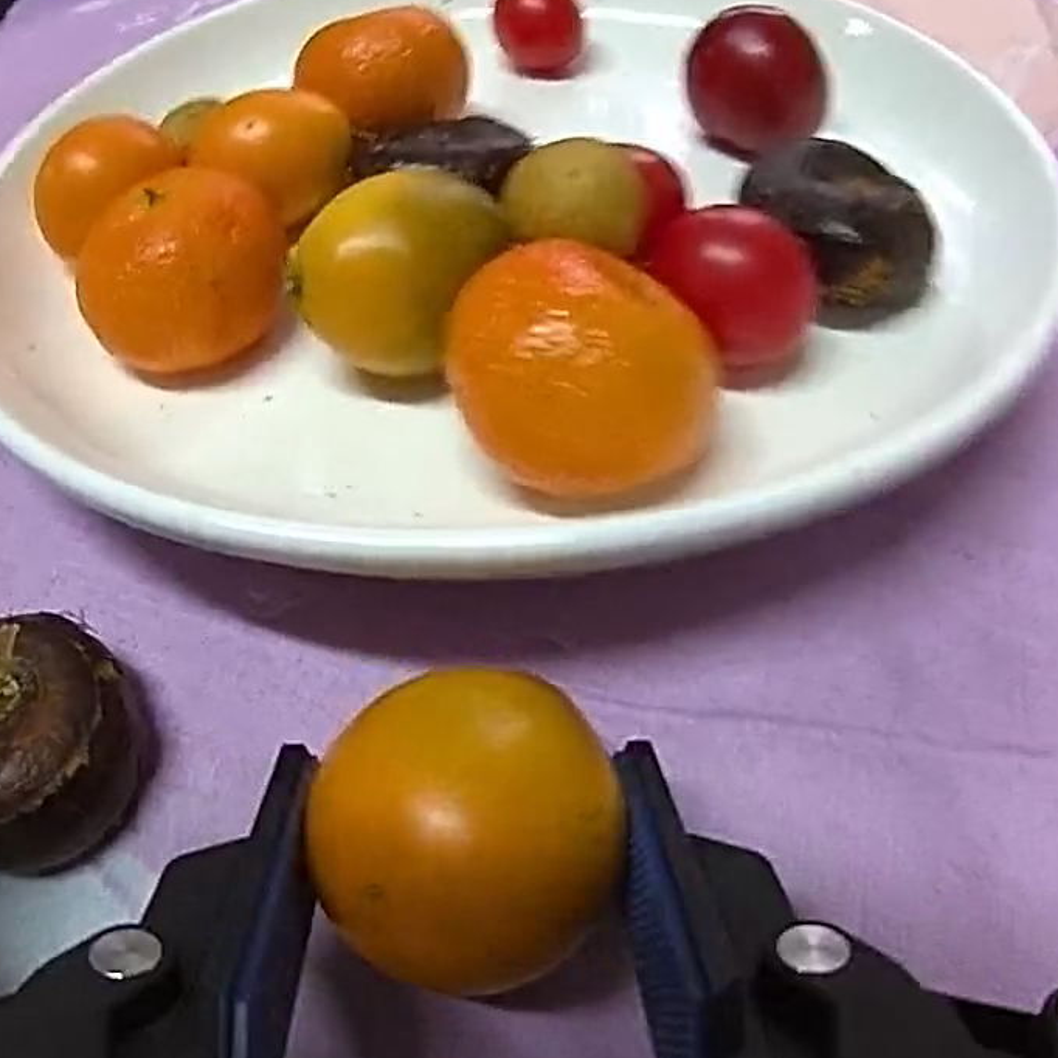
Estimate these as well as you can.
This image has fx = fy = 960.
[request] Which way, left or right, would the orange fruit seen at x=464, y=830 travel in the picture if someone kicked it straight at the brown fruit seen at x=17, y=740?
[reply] left
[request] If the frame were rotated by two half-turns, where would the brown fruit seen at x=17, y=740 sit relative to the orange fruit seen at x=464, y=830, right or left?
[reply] left
